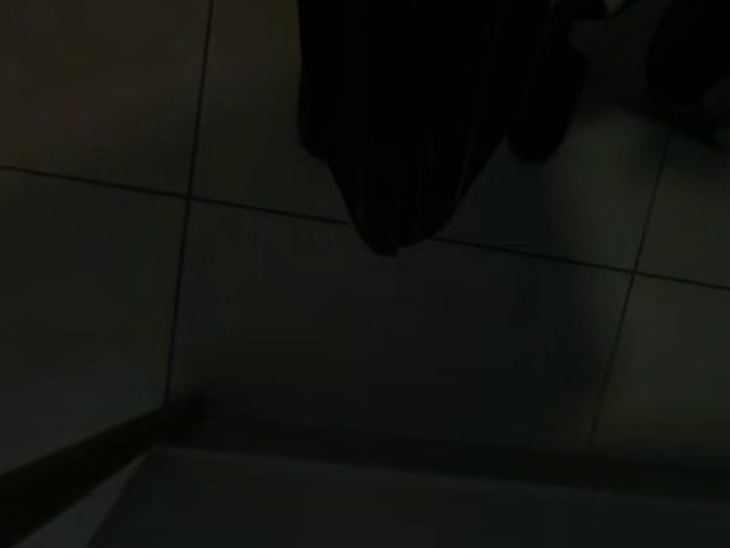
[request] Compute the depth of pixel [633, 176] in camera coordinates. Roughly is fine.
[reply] 70 cm, roughly.
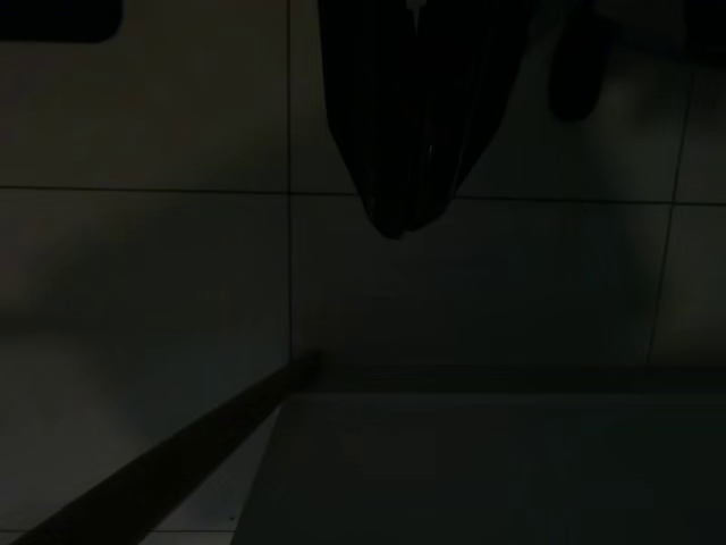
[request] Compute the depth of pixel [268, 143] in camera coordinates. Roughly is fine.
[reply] 63 cm, roughly.
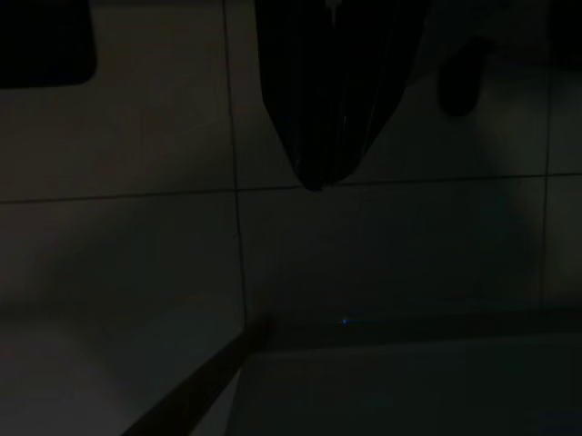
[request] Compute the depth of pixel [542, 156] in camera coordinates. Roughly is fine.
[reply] 65 cm, roughly.
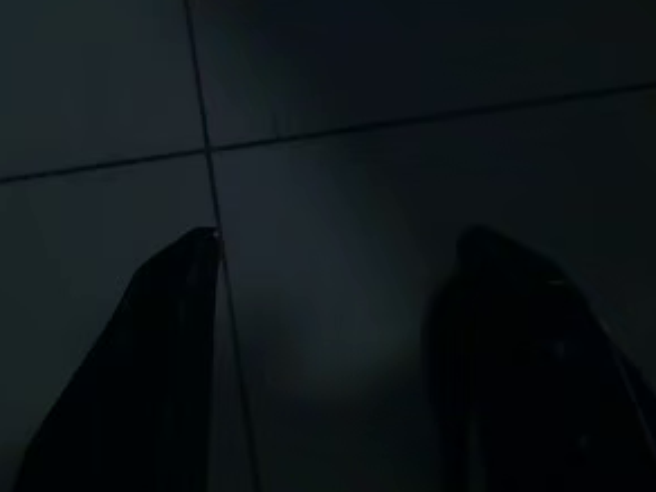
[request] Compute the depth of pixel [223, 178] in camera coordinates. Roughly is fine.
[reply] 64 cm, roughly.
